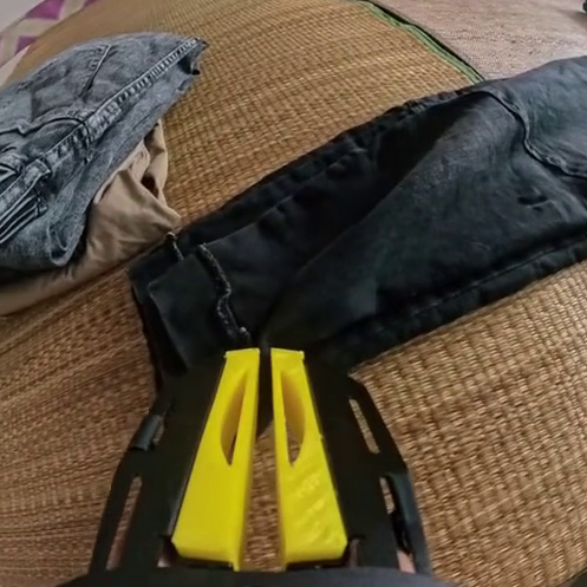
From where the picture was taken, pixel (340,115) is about 47.8 cm away.
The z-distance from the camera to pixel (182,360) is 33.1 cm.
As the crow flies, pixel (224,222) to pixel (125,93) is 26.2 cm.
